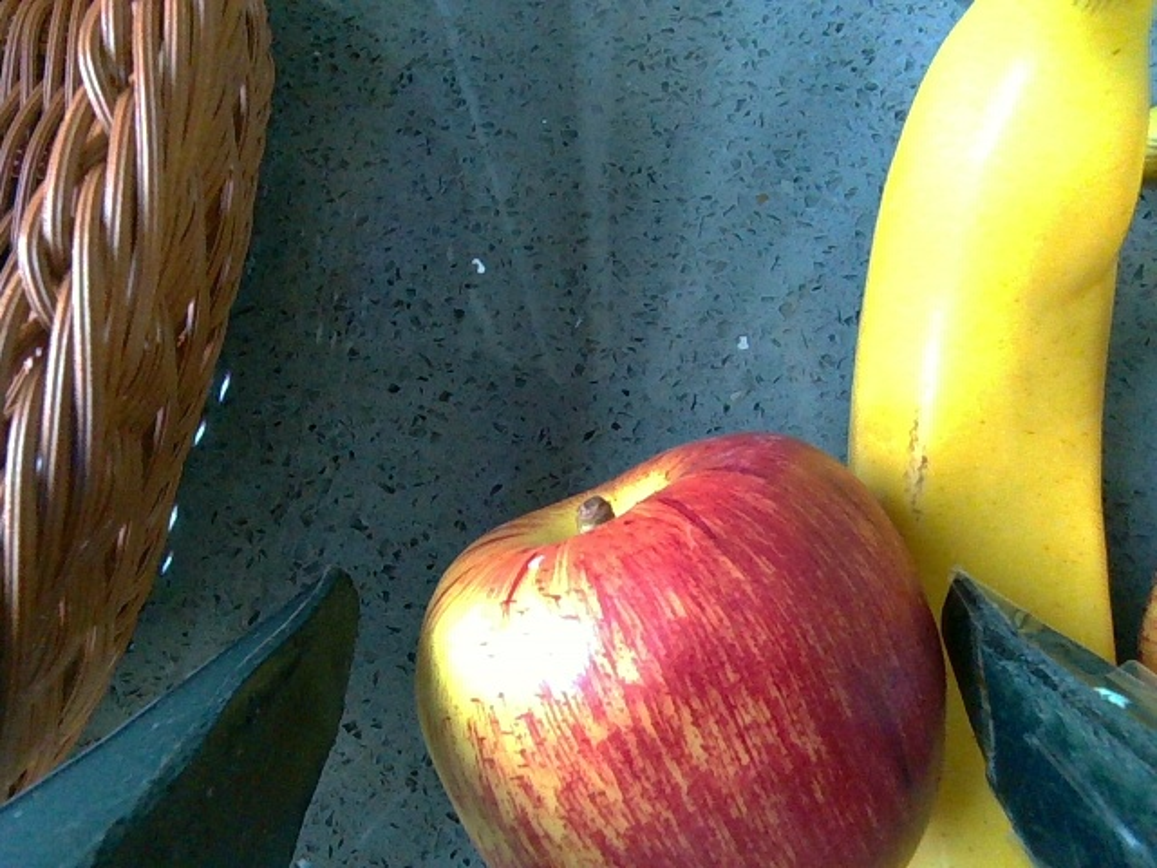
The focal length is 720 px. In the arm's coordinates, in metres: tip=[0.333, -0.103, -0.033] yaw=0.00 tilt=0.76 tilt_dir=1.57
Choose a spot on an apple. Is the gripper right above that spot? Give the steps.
Apple: pixel (687, 653)
Where the gripper would land: (640, 595)
Gap right in the image ≈ 0.003 m
Gap up in the image ≈ -0.006 m
Image right, in the arm's axes = (cos(yaw), sin(yaw)) = (cos(0.00), sin(0.00)) = (1.000, 0.000)
Image up, in the arm's axes = (-sin(yaw), cos(yaw)) = (0.000, 1.000)
Move = gap right * image right + gap up * image up = 0.003 * (1.000, 0.000) + (-0.006) * (0.000, 1.000) = (0.003, -0.006) m
Goal = tip + move = (0.333, -0.103) + (0.003, -0.006) = (0.336, -0.109) m
Distance to move = sqrt(0.003^2 + (-0.006)^2) = 0.007 m
Lined up (within 0.02 m)? 0.007 < 0.02, so yes
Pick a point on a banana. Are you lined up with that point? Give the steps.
Banana: pixel (1004, 362)
Where the gripper would land: (640, 595)
Gap right in the image ≈ 0.058 m
Gap up in the image ≈ 0.037 m
Image right, in the arm's axes = (cos(yaw), sin(yaw)) = (cos(0.00), sin(0.00)) = (1.000, 0.000)
Image up, in the arm's axes = (-sin(yaw), cos(yaw)) = (0.000, 1.000)
Move = gap right * image right + gap up * image up = 0.058 * (1.000, 0.000) + 0.037 * (0.000, 1.000) = (0.058, 0.037) m
Goal = tip + move = (0.333, -0.103) + (0.058, 0.037) = (0.391, -0.066) m
Distance to move = sqrt(0.058^2 + 0.037^2) = 0.069 m
Lined up (within 0.02 m)? 0.069 >= 0.02, so no
